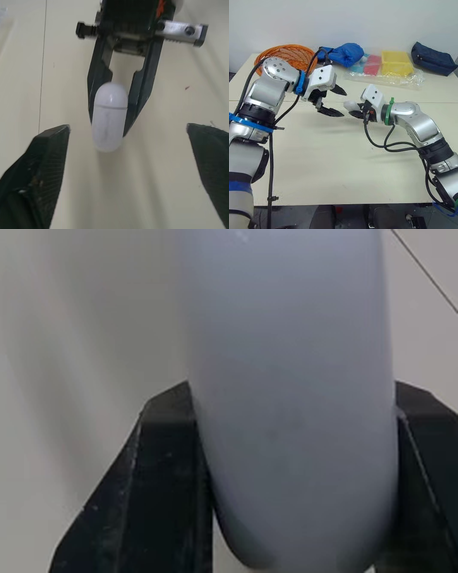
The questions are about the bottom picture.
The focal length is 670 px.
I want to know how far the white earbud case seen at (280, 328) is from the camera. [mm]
Around 64 mm.
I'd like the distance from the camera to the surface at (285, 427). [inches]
Close to 2.7 in.
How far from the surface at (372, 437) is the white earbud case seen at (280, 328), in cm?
My estimate is 1.6 cm.
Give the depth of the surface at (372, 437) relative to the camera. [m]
About 0.071 m.
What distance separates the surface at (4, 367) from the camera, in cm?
Close to 21.0 cm.
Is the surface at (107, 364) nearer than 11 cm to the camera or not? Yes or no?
no
